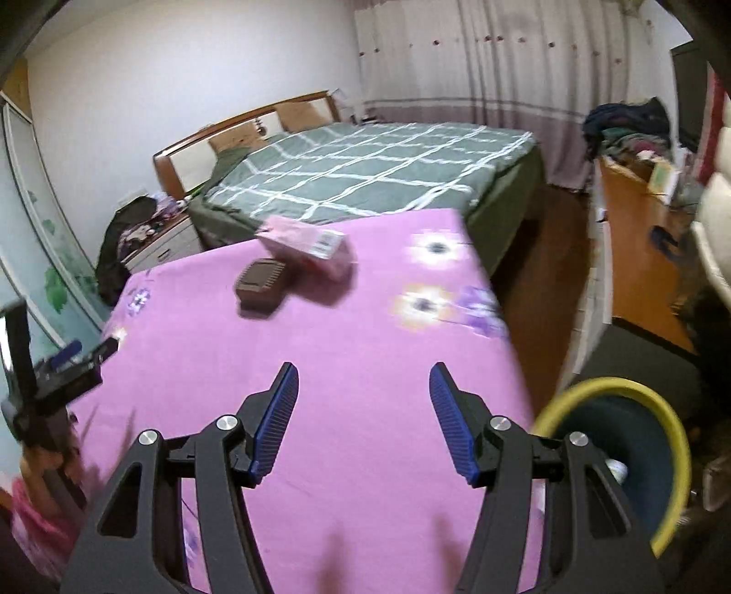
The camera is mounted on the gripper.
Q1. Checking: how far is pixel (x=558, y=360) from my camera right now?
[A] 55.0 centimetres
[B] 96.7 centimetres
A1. B

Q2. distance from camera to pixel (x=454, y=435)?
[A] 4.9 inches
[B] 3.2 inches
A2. B

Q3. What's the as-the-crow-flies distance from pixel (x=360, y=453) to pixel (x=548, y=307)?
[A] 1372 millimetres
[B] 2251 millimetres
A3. A

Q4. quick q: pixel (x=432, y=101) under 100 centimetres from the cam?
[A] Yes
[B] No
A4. B

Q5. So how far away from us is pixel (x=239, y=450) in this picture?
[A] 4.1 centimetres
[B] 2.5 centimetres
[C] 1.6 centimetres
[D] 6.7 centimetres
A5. D

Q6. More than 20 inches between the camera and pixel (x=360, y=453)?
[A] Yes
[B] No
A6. B

